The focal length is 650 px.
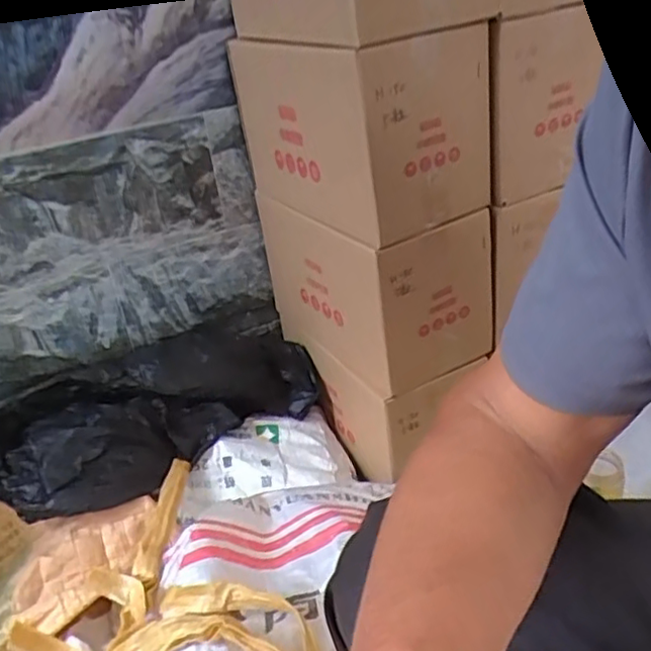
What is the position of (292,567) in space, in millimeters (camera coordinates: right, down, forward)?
(-38, 277, 743)

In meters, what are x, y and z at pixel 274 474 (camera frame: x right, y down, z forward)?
(-0.082, 0.239, 1.037)

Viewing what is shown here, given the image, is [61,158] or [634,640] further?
[61,158]

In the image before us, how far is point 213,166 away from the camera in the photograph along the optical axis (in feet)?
3.946

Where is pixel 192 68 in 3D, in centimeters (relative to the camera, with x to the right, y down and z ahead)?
(-25.2, -48.7, 122.7)

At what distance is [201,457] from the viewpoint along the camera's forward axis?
1.041 m

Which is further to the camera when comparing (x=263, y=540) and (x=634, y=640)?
(x=263, y=540)

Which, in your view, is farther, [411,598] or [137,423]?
[137,423]

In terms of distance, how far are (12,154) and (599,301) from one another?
33.67 inches

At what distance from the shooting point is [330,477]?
1.051m

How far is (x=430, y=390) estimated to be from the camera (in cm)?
100.0

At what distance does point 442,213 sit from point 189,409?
507 mm

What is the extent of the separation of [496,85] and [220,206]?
563mm

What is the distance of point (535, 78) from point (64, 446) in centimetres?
83.0

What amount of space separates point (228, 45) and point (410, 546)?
1.166 meters

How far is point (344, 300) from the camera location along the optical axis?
1.030 meters

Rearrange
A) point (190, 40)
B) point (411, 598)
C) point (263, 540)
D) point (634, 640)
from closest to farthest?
1. point (411, 598)
2. point (634, 640)
3. point (263, 540)
4. point (190, 40)

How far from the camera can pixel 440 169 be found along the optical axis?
34.38 inches

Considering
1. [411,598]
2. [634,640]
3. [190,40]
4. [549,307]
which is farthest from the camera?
[190,40]

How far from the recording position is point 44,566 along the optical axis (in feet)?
2.953

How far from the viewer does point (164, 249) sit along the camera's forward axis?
45.46 inches

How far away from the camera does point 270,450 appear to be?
107.8cm

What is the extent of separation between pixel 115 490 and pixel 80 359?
0.271m
